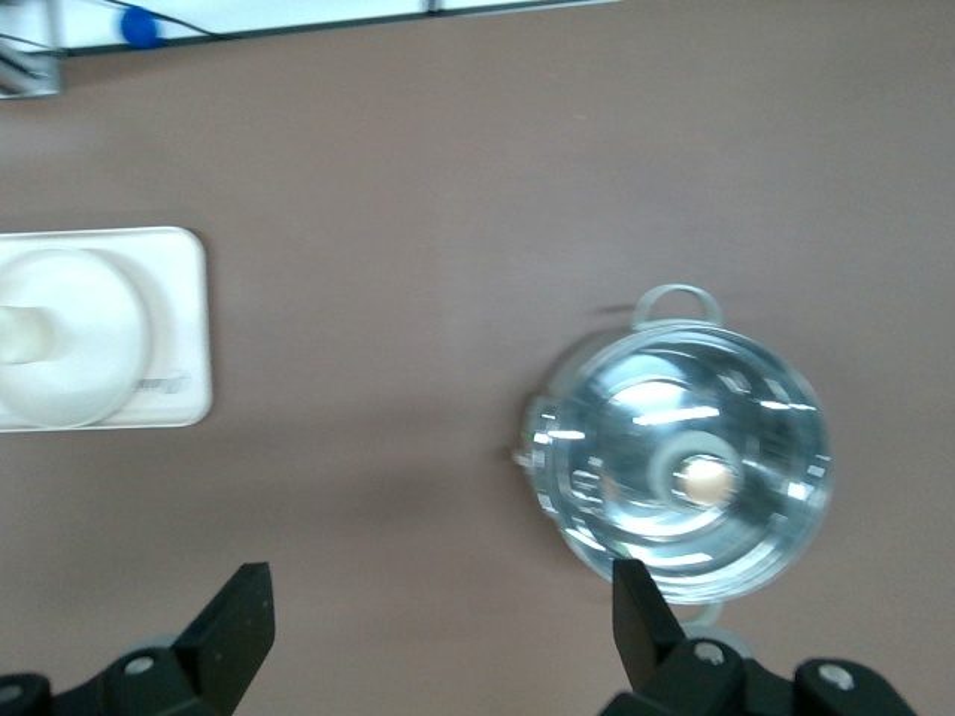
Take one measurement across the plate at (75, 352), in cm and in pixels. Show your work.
Physical size ≈ 19.5 cm
Edge pixels: (74, 249), (74, 425)
Apparent size = 425 − 249 = 176 px
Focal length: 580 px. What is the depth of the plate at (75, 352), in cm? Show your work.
Depth = focal length × physical size / apparent size = 580 × 19.5 / 176 = 64.3 cm
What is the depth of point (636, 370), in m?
0.58
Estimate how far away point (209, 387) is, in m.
0.64
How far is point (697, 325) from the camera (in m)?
0.49
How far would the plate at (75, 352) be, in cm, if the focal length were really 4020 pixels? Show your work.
Depth = focal length × physical size / apparent size = 4020 × 19.5 / 176 = 445.4 cm
